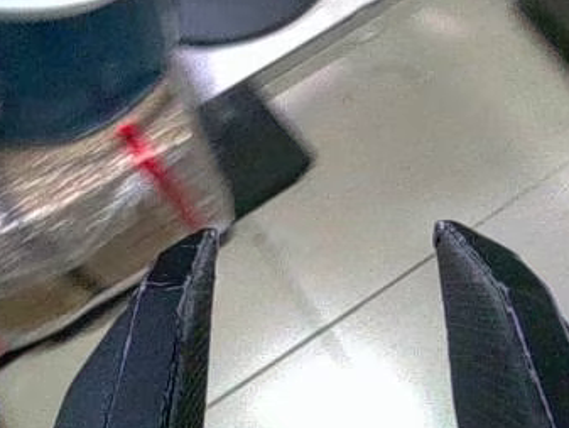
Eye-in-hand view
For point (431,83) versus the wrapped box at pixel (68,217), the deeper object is point (431,83).
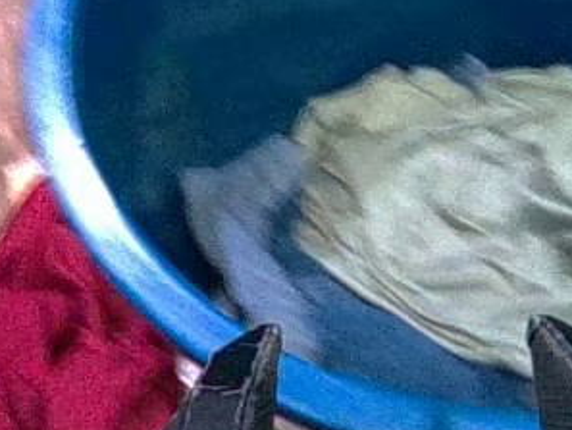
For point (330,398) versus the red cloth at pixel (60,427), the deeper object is the red cloth at pixel (60,427).
